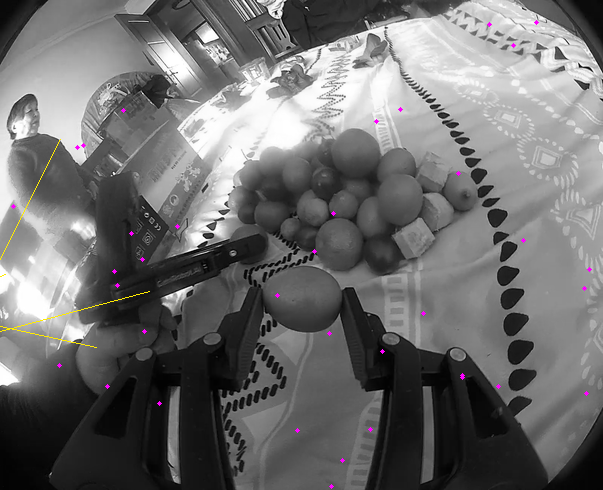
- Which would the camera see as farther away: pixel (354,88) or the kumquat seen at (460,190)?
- Pixel (354,88).
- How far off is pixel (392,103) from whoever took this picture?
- About 29.0cm.
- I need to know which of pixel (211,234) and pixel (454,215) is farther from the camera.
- Pixel (211,234).
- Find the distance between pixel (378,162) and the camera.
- About 18.4cm.
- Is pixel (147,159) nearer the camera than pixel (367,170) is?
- No.
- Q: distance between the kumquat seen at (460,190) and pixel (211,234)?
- About 27.8cm.
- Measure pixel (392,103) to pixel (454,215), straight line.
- About 23.1cm.
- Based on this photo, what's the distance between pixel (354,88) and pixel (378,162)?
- About 32.5cm.
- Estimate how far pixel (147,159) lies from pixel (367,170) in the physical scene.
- About 35.3cm.
